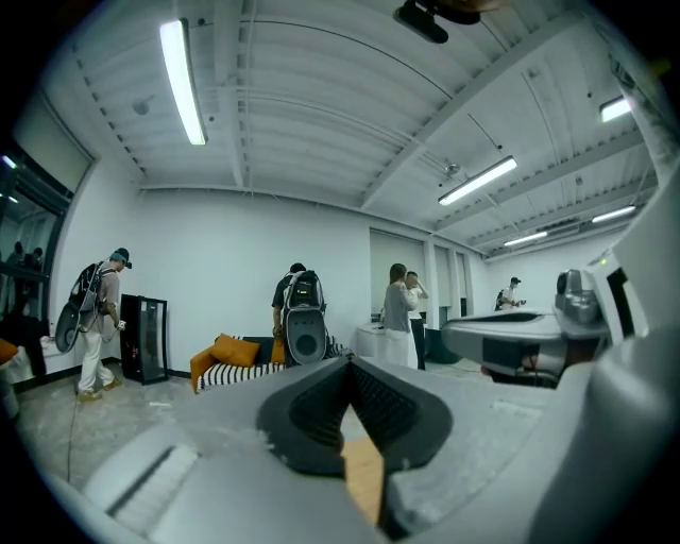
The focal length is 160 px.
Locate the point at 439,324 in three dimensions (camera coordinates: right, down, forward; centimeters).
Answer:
(221.5, 112.6, 335.7)

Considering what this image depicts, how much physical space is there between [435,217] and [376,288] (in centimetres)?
201.1

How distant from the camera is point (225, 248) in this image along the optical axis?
1.903 metres

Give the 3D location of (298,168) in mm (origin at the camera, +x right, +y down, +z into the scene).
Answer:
(-640, -1489, 1908)

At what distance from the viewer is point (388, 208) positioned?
2.847 meters

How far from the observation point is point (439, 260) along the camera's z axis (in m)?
3.580

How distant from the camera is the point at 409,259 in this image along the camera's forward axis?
3.214 metres

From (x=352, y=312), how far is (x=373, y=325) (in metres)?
0.408

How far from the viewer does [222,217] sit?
6.312ft

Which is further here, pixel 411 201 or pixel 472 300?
pixel 472 300

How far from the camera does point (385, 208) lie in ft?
9.282

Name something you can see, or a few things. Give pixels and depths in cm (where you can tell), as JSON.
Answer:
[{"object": "orange sofa", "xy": [225, 354], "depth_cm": 140.8}, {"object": "tabletop", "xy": [366, 481]}]

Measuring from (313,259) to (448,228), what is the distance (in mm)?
3173

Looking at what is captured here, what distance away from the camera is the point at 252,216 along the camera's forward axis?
6.887ft

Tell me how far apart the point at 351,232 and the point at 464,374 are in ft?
9.908

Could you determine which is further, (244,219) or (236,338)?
(244,219)

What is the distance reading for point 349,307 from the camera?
2466mm

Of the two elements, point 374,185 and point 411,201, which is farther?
point 411,201
